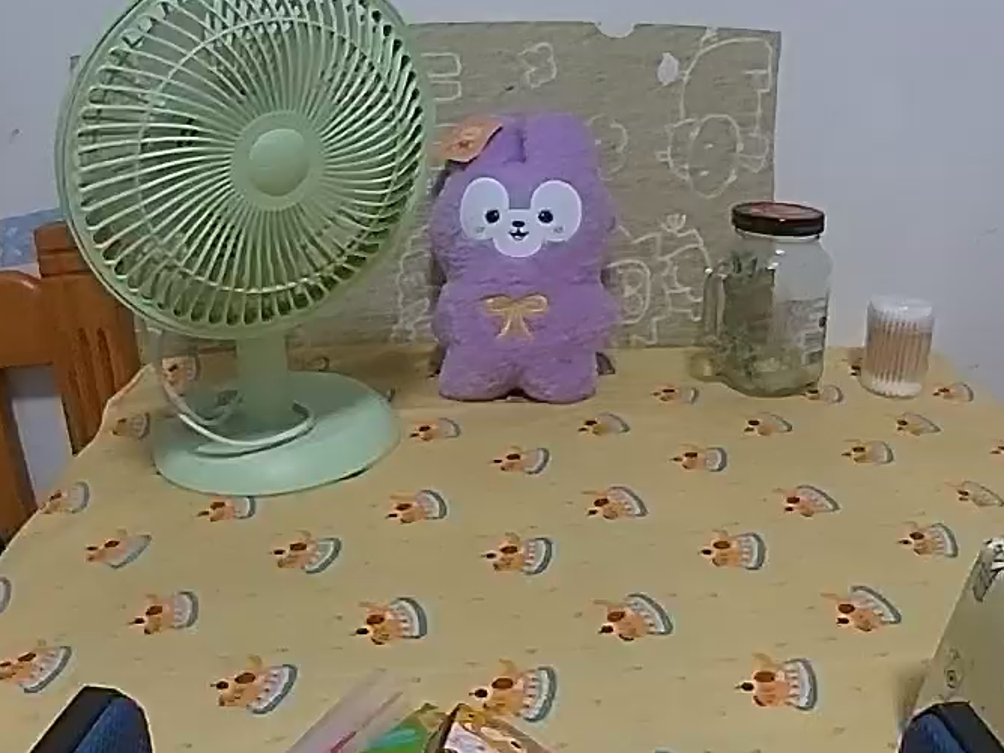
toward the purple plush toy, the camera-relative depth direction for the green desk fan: farther
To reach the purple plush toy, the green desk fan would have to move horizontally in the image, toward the right.
